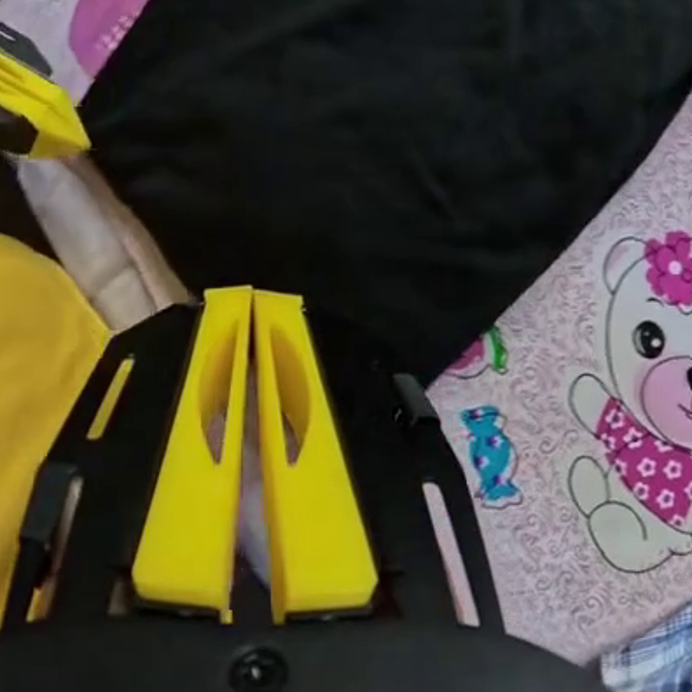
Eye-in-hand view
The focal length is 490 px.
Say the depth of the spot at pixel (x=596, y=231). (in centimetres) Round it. about 21 centimetres
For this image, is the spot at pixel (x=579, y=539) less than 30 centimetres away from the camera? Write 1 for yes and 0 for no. 1
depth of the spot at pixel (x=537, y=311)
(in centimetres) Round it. about 21 centimetres
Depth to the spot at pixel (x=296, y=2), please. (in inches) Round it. about 9 inches
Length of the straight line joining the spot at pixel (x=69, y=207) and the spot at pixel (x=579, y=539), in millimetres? about 366 millimetres
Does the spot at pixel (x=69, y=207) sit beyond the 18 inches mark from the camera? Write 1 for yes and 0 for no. 0
